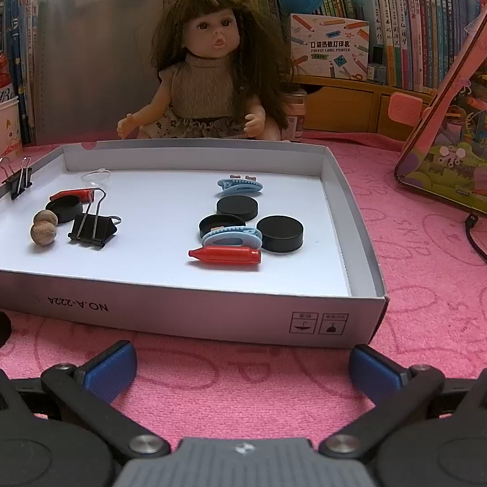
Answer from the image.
**Question:** If I tell someone standing where the camera is to look left of the black round cap seen at [67, 206] to find the blue hair clip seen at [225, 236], is that correct advice?
(a) yes
(b) no
**Answer:** b

**Question:** Would the claim 'the blue hair clip sits to the left of the black round cap seen at [67, 206] from the camera's view' be accurate?
(a) no
(b) yes
**Answer:** a

